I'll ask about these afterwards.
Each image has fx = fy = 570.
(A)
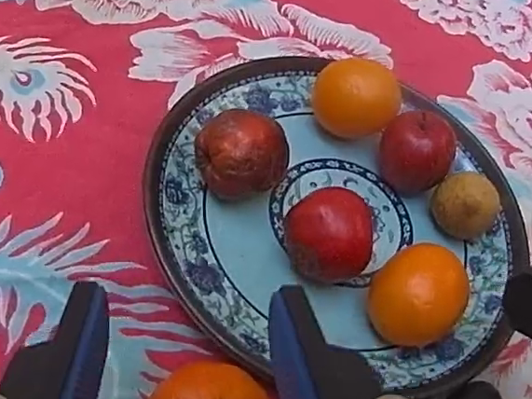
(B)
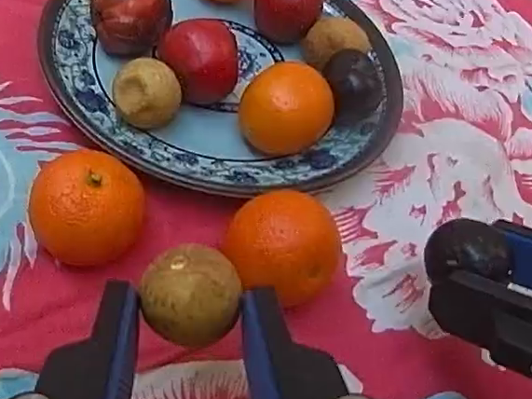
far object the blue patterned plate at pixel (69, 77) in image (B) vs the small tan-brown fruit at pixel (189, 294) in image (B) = blue patterned plate
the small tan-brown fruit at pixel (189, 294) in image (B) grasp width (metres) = 0.023
